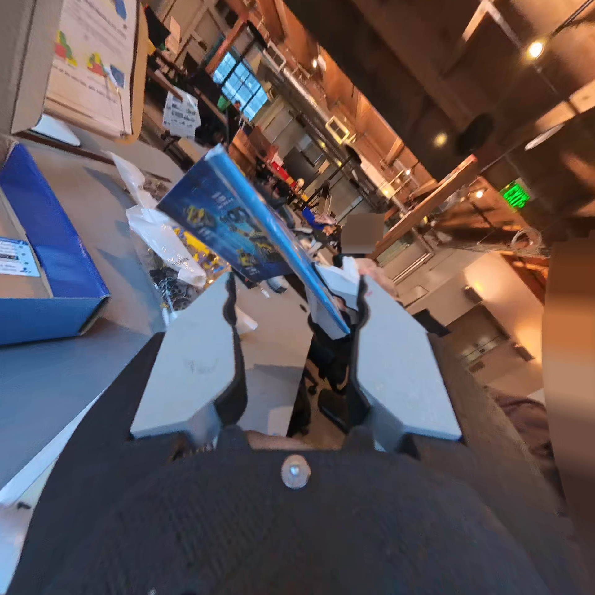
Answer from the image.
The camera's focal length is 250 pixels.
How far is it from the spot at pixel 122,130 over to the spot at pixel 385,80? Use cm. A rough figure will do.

427 centimetres

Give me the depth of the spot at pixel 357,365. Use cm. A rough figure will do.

8 centimetres

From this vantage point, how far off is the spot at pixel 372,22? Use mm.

3180 millimetres

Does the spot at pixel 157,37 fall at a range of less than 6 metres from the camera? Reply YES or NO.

YES

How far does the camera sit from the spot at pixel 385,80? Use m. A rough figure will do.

3.42 metres

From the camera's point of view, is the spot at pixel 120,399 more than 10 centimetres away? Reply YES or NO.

NO

